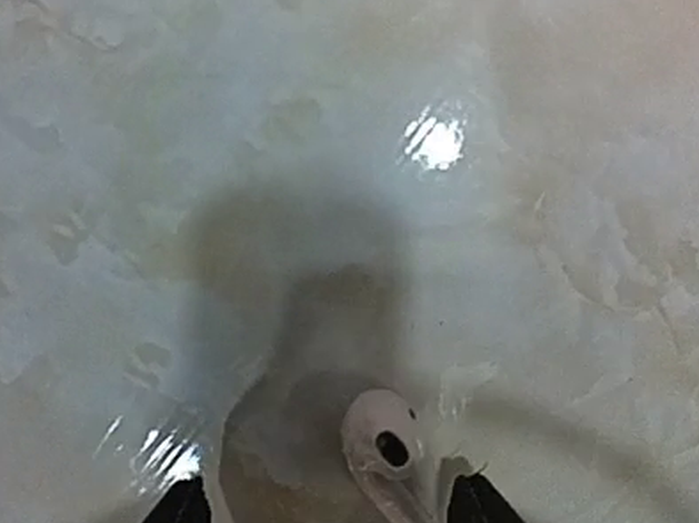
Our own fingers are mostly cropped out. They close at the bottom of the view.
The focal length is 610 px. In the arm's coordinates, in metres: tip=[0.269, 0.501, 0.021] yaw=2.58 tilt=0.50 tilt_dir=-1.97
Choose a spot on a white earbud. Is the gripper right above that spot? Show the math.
White earbud: at (384, 447)
Spot straight below the gripper: (333, 486)
Error right in the picture ≈ 0.009 m
Error up in the picture ≈ 0.009 m
Picture right, in the arm's axes = (cos(yaw), sin(yaw)) = (cos(2.58), sin(2.58)) = (-0.846, 0.533)
Picture up, in the arm's axes = (-sin(yaw), cos(yaw)) = (-0.533, -0.846)
Move = error right × picture right + error up × picture up = 0.009 × (-0.846, 0.533) + 0.009 × (-0.533, -0.846) = (-0.012, -0.003) m
Goal = tip + move = (0.269, 0.501) + (-0.012, -0.003) = (0.257, 0.498) m
Distance to move = √((-0.012)² + (-0.003)²) = 0.012 m
Lined up (within 0.02 m)? 0.012 < 0.02, so yes
